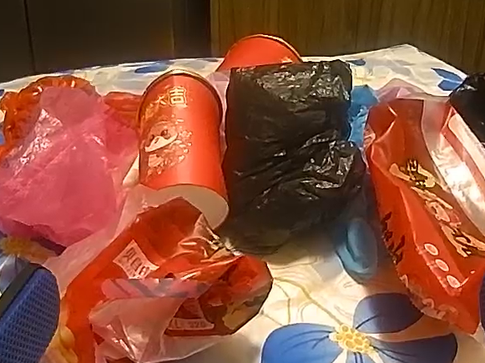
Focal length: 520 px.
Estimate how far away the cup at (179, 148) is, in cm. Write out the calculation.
Real span: about 4.8 cm
Edge pixels: (139, 151), (220, 146)
Span in the image = sqrt((220 - 139)^2 + (151 - 146)^2) = 81 px
Distance = focal length * real span / span in the image = 520 * 4.8 / 81 = 30.8 cm
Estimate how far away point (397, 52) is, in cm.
71.5
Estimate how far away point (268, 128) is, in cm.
29.5
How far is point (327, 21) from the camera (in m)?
1.049
